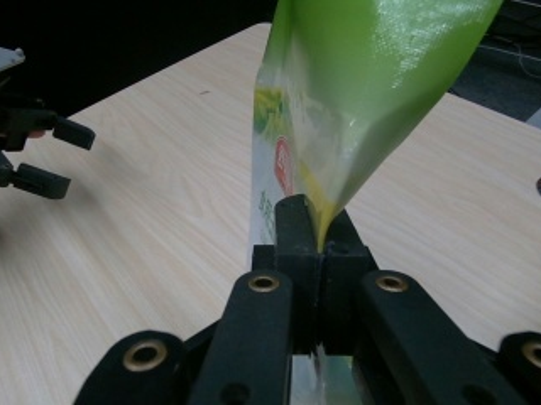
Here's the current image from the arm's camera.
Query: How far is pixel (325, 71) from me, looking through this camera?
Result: 8.8cm
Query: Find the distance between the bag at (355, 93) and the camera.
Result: 8.1cm
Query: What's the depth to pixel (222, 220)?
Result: 38.5cm
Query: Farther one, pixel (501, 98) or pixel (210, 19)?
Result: Pixel (501, 98)
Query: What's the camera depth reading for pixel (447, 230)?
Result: 35.2cm
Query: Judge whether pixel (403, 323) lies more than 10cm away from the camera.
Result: No
